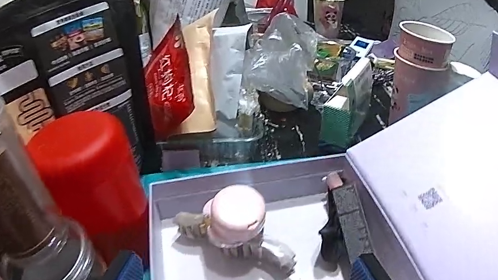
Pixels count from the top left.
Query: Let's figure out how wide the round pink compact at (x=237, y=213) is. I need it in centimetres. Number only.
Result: 4.9
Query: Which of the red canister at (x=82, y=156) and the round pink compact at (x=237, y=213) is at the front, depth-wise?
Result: red canister
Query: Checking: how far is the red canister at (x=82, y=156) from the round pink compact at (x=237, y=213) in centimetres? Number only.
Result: 14.0
